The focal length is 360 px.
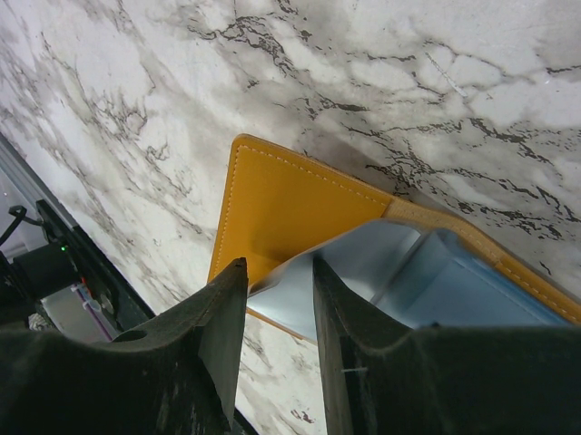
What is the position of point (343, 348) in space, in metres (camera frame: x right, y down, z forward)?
(0.009, 0.022, 0.061)

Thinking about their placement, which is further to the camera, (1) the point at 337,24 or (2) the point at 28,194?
(2) the point at 28,194

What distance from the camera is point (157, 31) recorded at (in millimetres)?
189

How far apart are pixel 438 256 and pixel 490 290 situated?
1.8 cm

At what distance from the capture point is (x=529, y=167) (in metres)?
0.103

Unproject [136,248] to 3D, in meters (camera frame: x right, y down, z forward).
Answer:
(-0.148, 0.027, 0.334)

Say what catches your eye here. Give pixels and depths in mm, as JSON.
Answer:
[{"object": "pale blue inner panel", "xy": [436, 281], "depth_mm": 115}]

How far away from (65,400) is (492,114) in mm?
118

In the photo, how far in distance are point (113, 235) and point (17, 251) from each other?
19.60 inches

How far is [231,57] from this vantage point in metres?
0.162

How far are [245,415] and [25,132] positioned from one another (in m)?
0.412

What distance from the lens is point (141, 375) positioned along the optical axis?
48mm

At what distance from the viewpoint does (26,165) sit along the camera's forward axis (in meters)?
0.491

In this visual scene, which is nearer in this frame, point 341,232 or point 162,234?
point 341,232

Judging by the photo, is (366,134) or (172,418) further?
(366,134)

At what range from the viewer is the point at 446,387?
30 millimetres

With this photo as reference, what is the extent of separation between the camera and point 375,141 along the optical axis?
0.132 meters

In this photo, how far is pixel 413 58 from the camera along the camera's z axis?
0.112m
